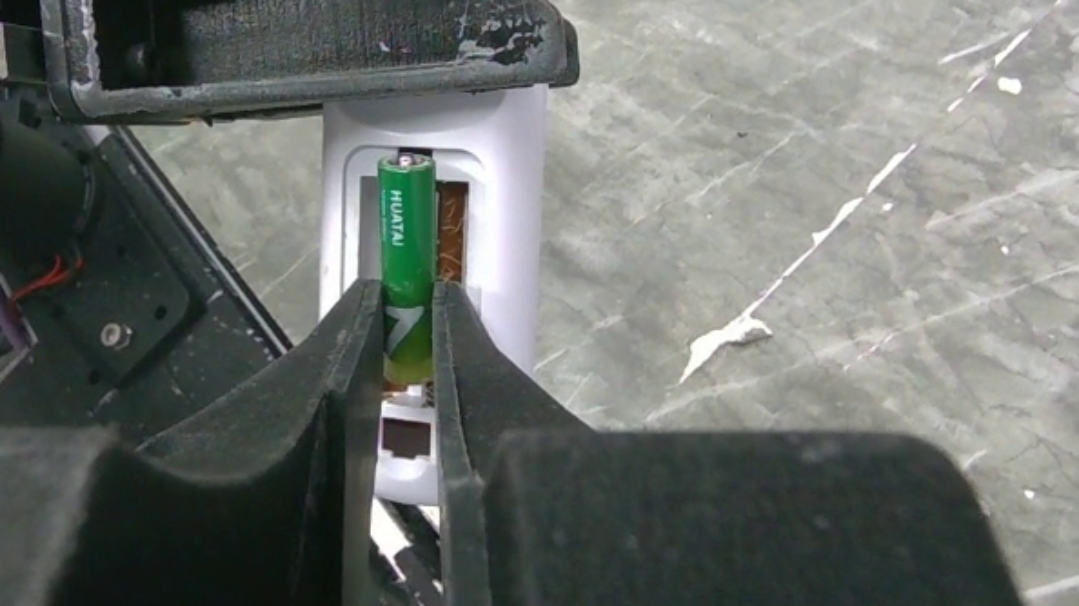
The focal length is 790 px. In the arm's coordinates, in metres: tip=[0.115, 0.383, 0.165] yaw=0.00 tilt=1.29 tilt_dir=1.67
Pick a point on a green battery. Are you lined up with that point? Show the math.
Green battery: at (404, 178)
Going straight down, the gripper lands at: (407, 296)
Error right in the image ≈ 0.007 m
Error up in the image ≈ 0.014 m
Image right, in the arm's axes = (cos(yaw), sin(yaw)) = (cos(0.00), sin(0.00)) = (1.000, 0.000)
Image up, in the arm's axes = (-sin(yaw), cos(yaw)) = (0.000, 1.000)
Move = error right × image right + error up × image up = 0.007 × (1.000, 0.000) + 0.014 × (0.000, 1.000) = (0.007, 0.014) m
Target = tip + move = (0.115, 0.383) + (0.007, 0.014) = (0.122, 0.397) m
Length of the move = √(0.007² + 0.014²) = 0.016 m
Lined up (within 0.02 m)? 0.016 < 0.02, so yes
